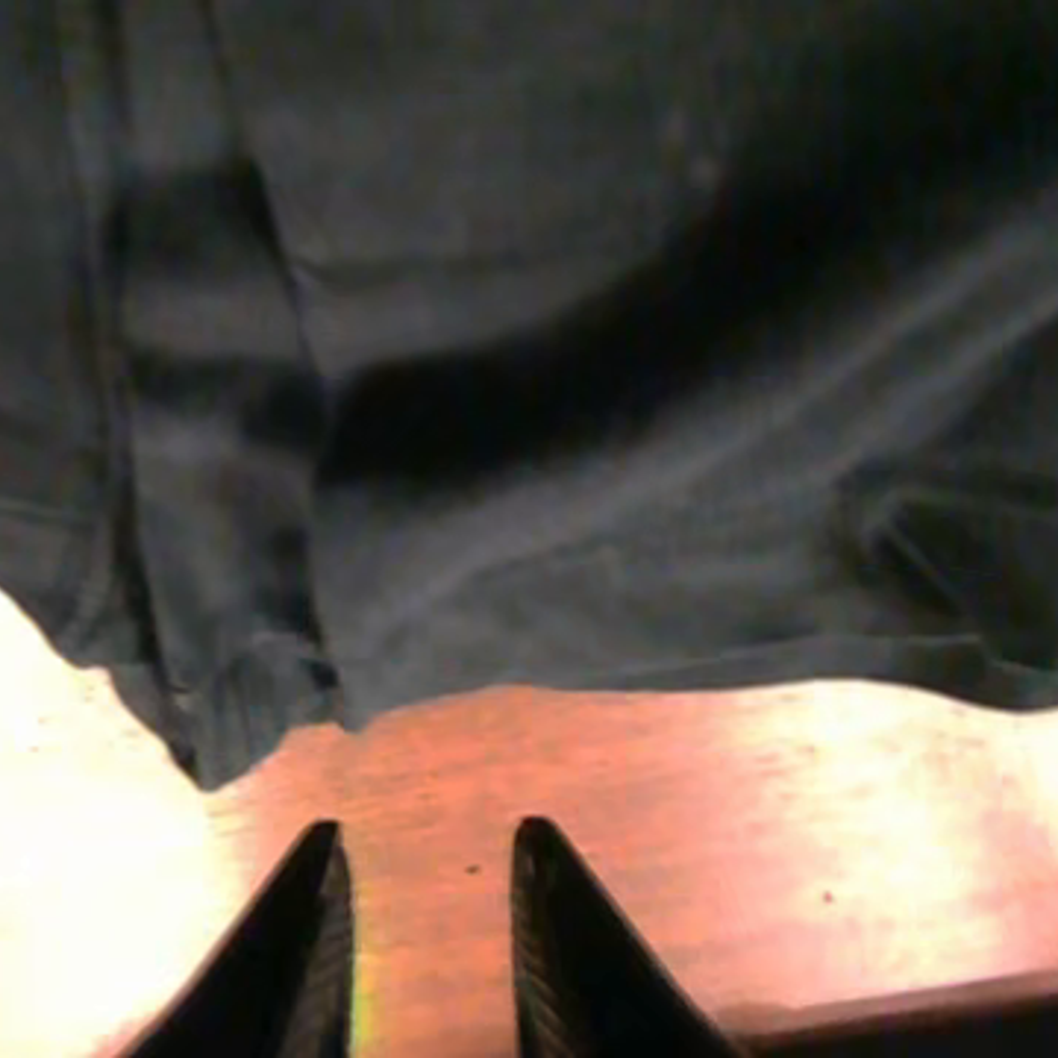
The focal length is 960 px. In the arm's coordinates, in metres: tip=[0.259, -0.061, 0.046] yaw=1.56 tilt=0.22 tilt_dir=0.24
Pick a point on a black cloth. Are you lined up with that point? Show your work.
Black cloth: pixel (559, 342)
Where the gripper would land: (418, 601)
Gap right in the picture ≈ 0.018 m
Gap up in the picture ≈ 0.030 m
Picture right, in the arm's axes = (cos(yaw), sin(yaw)) = (cos(1.56), sin(1.56)) = (0.011, 1.000)
Picture up, in the arm's axes = (-sin(yaw), cos(yaw)) = (-1.000, 0.011)
Move = gap right × picture right + gap up × picture up = 0.018 × (0.011, 1.000) + 0.030 × (-1.000, 0.011) = (-0.030, 0.018) m
New position = tip + move = (0.259, -0.061) + (-0.030, 0.018) = (0.229, -0.043) m
Length of the move = √((-0.030)² + 0.018²) = 0.035 m
Lined up (within 0.02 m)? 0.035 ≥ 0.02, so no
